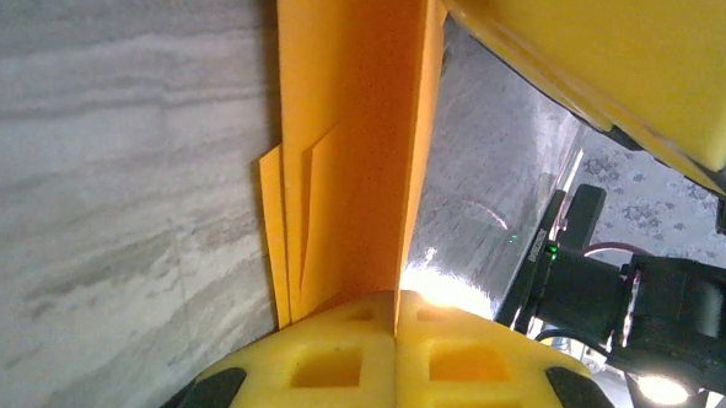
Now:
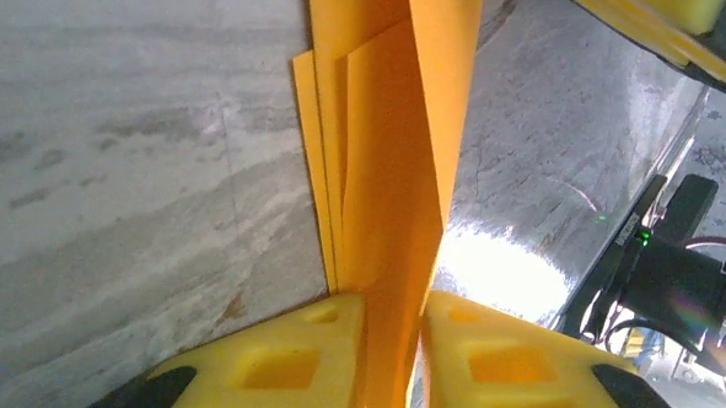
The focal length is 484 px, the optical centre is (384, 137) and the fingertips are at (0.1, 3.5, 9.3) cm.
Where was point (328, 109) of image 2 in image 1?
[293, 203]
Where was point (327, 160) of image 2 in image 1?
[289, 254]
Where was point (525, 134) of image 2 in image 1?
[456, 183]
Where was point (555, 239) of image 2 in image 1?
[482, 271]
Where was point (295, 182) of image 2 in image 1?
[252, 289]
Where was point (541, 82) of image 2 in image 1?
[468, 132]
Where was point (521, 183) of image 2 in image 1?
[454, 228]
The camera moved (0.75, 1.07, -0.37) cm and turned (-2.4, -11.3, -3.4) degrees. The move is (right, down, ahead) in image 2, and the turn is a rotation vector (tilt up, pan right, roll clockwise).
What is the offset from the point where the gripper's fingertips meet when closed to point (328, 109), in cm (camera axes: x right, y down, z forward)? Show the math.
In image 1: (293, 203)
Lens distortion: small
Corrected for the turn = (293, 203) rotated by (2.4, 11.3, 3.4) degrees = (387, 179)
Parallax in y = 179 − 109 = 70 px
Pixels from centre = 179 − 137 = 42 px
Depth = (focal length × move down − pixels from centre × move ahead) ÷ parallax = (484 × 1.07 − 42 × (-0.37)) ÷ 70 = (517.88 − (-15.54)) ÷ 70 = 533.42 ÷ 70 = 7.6 cm
Right of the camera = (x − centre x) × depth ÷ focal length = (328 − 384) × 7.6 ÷ 484 = -0.9 cm
Down from the camera = (y − centre y) × depth ÷ focal length = (109 − 137) × 7.6 ÷ 484 = -0.4 cm
Offset = (right, down, depth) − fingertips = (-0.9, -0.4, 7.6) − (0.1, 3.5, 9.3) = (-1.0, -3.9, -1.7) cm
Would closing now pinch that exact spot? no
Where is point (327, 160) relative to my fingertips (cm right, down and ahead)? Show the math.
In image 1: (289, 254)
Lens distortion: small
Corrected for the turn = (289, 254) rotated by (2.4, 11.3, 3.4) degrees = (380, 228)
Parallax in y = 228 − 160 = 68 px
Pixels from centre = 228 − 137 = 91 px
Depth = (focal length × move down − pixels from centre × move ahead) ÷ parallax = (484 × 1.07 − 91 × (-0.37)) ÷ 68 = (517.88 − (-33.67)) ÷ 68 = 551.55 ÷ 68 = 8.1 cm
Right of the camera = (x − centre x) × depth ÷ focal length = (327 − 384) × 8.1 ÷ 484 = -1.0 cm
Down from the camera = (y − centre y) × depth ÷ focal length = (160 − 137) × 8.1 ÷ 484 = 0.4 cm
Offset = (right, down, depth) − fingertips = (-1.0, 0.4, 8.1) − (0.1, 3.5, 9.3) = (-1.1, -3.1, -1.2) cm
Would closing now pinch that exact spot? no
